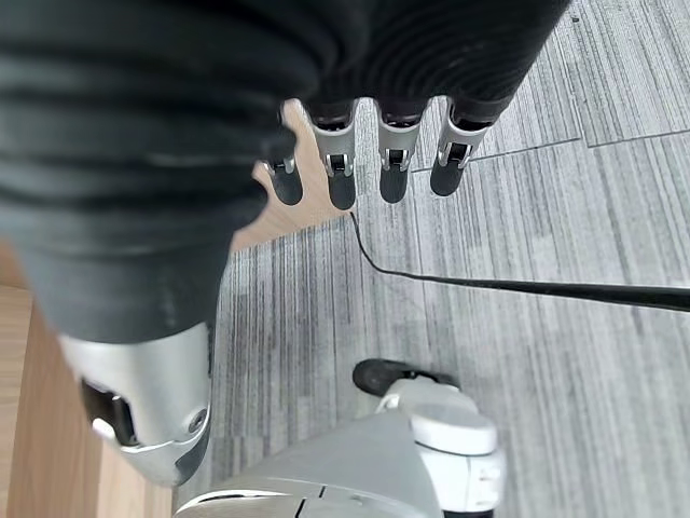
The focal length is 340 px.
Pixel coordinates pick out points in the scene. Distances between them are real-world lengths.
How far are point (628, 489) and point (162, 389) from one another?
0.70 meters

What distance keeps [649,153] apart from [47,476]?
125.9 centimetres

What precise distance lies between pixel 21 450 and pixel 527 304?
101.8 cm

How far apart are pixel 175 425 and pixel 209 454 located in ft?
2.30

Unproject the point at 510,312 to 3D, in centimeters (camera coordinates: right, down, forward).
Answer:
(31.3, 6.2, 59.0)

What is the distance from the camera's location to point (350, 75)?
2.78 inches

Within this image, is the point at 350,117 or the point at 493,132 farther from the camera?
the point at 493,132

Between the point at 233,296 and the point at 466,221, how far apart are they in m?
0.50

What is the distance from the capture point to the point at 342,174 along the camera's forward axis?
6.54 inches

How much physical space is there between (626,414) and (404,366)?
0.33m

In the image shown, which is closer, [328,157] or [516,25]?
[516,25]

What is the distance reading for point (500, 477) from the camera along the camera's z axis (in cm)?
27.1

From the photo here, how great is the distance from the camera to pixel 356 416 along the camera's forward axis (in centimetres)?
62.1

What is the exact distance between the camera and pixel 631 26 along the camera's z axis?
650 millimetres

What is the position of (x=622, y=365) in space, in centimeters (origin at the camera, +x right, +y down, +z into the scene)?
(45.6, 13.8, 53.0)

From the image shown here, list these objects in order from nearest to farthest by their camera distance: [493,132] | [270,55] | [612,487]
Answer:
[270,55], [612,487], [493,132]

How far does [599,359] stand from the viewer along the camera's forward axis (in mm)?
540

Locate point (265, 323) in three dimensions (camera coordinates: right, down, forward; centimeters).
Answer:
(-13.1, 9.8, 71.1)

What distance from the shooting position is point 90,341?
0.06 metres

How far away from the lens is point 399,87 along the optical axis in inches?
3.01

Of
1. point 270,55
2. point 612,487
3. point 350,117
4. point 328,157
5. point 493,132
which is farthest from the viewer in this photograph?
point 493,132

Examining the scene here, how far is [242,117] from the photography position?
2.07 inches

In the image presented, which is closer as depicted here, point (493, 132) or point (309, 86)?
point (309, 86)
